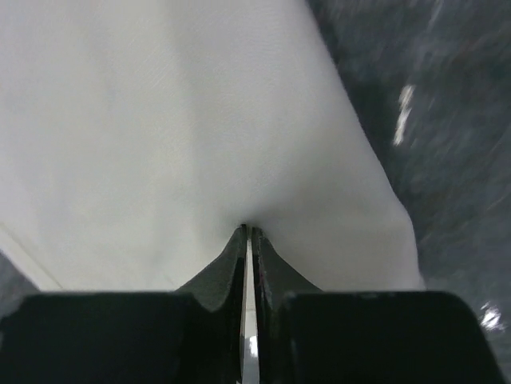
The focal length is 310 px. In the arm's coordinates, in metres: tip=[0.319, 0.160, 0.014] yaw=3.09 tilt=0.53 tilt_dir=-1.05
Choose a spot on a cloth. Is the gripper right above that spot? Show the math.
Cloth: pixel (164, 124)
Where the gripper would land: (251, 233)
Gap right in the picture ≈ -0.039 m
Gap up in the picture ≈ 0.051 m
Picture right, in the arm's axes = (cos(yaw), sin(yaw)) = (cos(3.09), sin(3.09)) = (-0.999, 0.052)
Picture up, in the arm's axes = (-sin(yaw), cos(yaw)) = (-0.052, -0.999)
Move = gap right × picture right + gap up × picture up = -0.039 × (-0.999, 0.052) + 0.051 × (-0.052, -0.999) = (0.036, -0.053) m
Goal = tip + move = (0.319, 0.160) + (0.036, -0.053) = (0.355, 0.107) m
Length of the move = √(0.036² + (-0.053)²) = 0.064 m
Lined up (within 0.02 m)? 0.064 ≥ 0.02, so no
